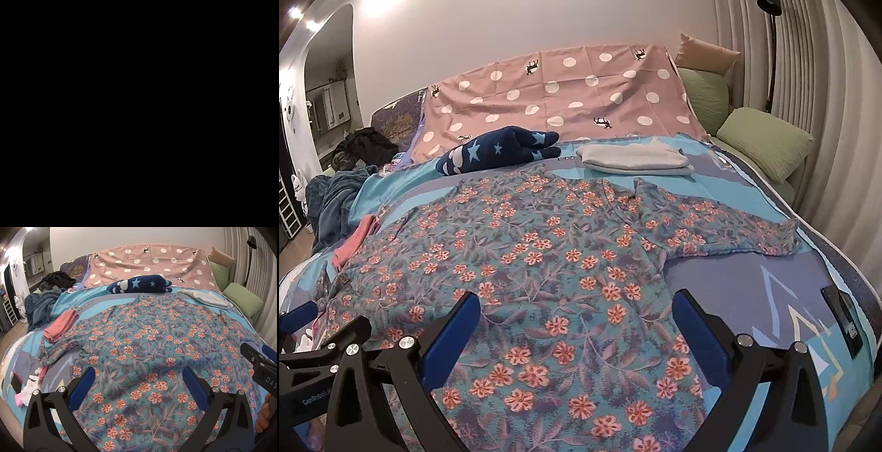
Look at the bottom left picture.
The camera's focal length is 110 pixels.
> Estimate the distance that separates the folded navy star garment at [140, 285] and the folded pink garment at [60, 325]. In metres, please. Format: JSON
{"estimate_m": 0.458}
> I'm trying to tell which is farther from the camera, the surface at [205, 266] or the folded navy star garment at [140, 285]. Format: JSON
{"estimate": "surface at [205, 266]"}
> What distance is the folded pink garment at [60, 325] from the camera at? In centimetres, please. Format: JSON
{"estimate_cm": 43.4}
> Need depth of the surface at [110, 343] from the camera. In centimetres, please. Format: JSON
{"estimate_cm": 24.4}
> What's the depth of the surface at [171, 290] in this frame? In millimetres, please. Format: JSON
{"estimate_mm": 571}
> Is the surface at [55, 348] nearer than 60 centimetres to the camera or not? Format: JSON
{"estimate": true}
